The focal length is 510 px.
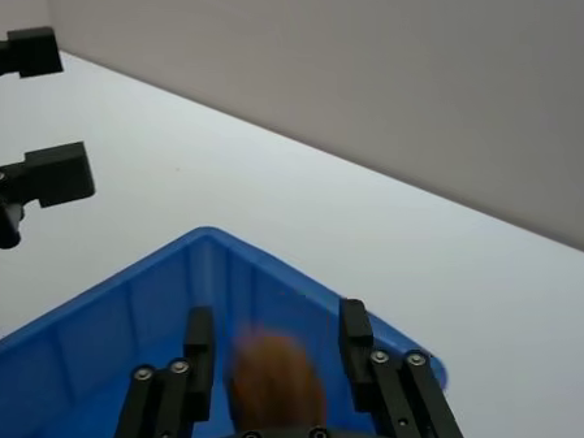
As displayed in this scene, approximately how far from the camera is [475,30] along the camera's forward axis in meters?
0.43

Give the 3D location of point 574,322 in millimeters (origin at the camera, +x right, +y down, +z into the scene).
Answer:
(206, 76, 389)

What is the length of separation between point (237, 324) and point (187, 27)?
1.418 feet

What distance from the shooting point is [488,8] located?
0.42 metres

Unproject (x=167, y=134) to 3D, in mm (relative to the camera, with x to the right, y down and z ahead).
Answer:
(-146, -99, 588)

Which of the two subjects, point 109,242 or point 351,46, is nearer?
point 109,242

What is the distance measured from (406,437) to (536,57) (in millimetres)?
382

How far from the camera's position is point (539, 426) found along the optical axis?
1.048ft

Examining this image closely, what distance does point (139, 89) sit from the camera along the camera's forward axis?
683 mm

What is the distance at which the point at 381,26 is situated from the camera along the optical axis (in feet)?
1.57

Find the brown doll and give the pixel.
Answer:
(273,378)

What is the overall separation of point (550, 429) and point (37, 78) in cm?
72.4

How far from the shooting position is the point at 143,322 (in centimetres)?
31.8

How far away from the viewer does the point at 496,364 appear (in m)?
0.35

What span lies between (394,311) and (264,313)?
114mm

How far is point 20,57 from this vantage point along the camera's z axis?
197mm

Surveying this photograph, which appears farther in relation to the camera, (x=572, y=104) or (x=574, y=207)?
(x=574, y=207)

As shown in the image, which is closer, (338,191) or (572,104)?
(572,104)
